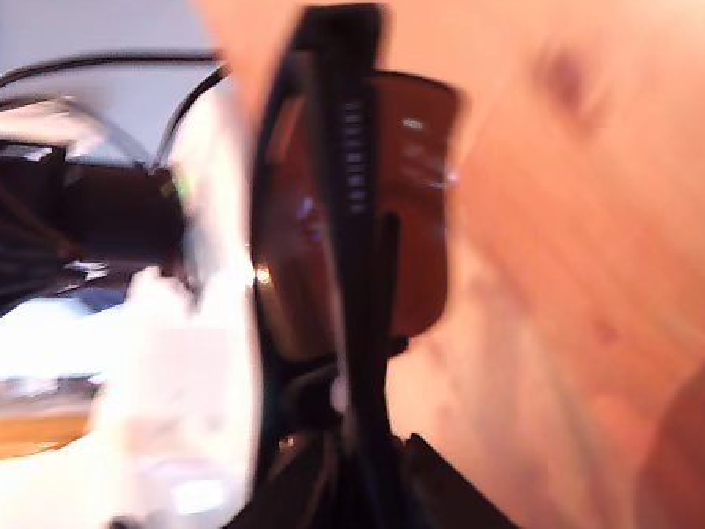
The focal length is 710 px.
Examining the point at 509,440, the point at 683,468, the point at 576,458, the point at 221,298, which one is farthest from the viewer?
the point at 221,298

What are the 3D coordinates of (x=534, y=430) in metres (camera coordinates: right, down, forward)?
(0.052, 0.047, 0.199)

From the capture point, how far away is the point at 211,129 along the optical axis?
42.8 centimetres

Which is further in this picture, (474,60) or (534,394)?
(474,60)

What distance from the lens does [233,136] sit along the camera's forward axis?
400mm

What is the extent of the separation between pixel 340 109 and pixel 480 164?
0.396ft

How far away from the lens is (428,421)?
24.3cm

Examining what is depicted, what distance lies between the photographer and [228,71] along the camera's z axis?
0.438 m

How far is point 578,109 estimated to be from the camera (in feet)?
0.634

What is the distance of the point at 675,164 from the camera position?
0.166m

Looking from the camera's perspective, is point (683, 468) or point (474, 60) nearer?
point (683, 468)

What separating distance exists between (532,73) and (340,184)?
0.379ft

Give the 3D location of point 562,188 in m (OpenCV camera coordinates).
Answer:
(0.057, -0.021, 0.196)

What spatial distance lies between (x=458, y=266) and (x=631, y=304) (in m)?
0.069

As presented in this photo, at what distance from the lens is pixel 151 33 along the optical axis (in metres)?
1.975

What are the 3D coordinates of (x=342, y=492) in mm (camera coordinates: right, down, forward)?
(-2, 39, 119)

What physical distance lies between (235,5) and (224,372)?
21.6 centimetres

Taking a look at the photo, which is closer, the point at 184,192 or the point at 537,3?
the point at 537,3

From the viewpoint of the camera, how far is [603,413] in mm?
178

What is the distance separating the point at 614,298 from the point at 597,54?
2.51 inches

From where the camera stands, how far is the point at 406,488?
11.1 cm

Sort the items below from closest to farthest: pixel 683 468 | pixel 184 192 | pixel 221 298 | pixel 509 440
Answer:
pixel 683 468, pixel 509 440, pixel 221 298, pixel 184 192

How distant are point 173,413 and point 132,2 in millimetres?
1708
